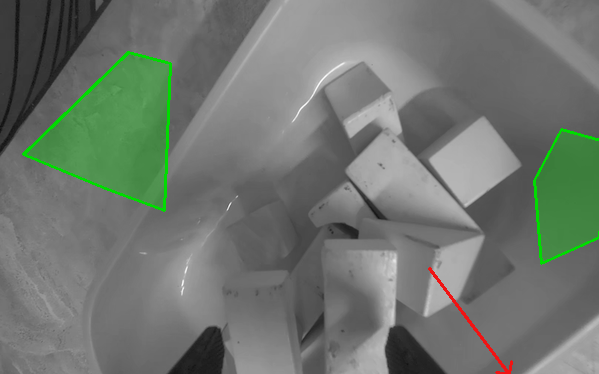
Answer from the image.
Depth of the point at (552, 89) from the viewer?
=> about 99 mm
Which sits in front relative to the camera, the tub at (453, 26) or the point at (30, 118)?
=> the tub at (453, 26)
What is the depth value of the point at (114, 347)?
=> about 142 mm
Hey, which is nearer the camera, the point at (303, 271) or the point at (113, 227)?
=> the point at (303, 271)
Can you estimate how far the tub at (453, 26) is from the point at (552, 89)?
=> about 46 mm
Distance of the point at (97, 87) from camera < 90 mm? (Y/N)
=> N
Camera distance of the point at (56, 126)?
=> about 214 mm
